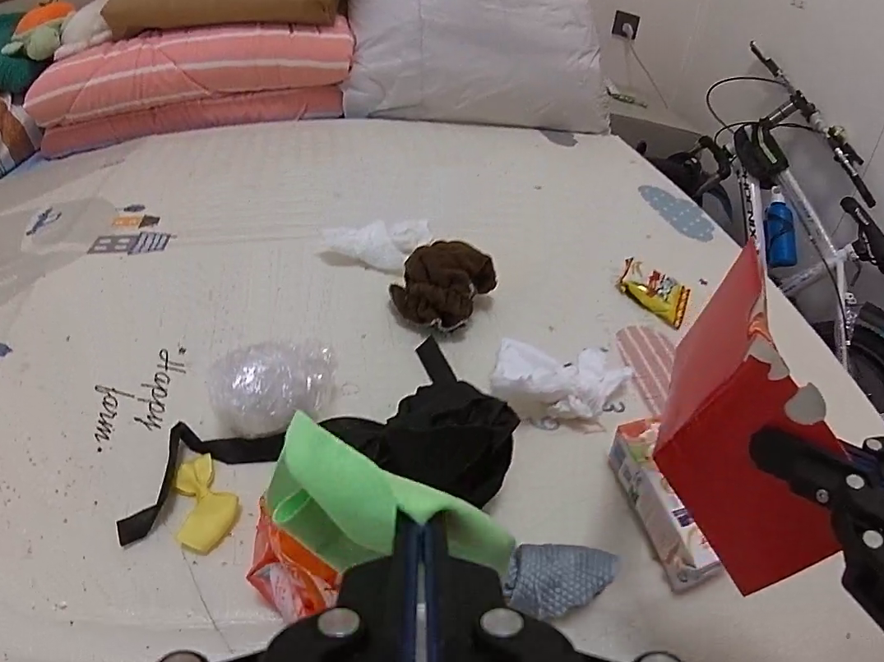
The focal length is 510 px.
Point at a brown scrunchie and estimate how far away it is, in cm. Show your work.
Position in the image: (447, 285)
Endpoints: (419, 327), (469, 243)
Size in pixels = √((469 - 419)² + (327 - 243)²) = 98 px
Real size ≈ 8.4 cm
Depth = focal length × real size / size in pixels = 510 × 8.4 / 98 = 43.7 cm
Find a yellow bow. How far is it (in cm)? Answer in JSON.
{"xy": [209, 511], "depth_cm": 29.5}
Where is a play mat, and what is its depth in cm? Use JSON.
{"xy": [48, 441], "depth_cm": 30.4}
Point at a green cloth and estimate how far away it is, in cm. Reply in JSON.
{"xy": [386, 490], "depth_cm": 12.7}
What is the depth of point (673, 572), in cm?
28.7
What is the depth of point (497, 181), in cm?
64.8
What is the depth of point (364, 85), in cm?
72.1
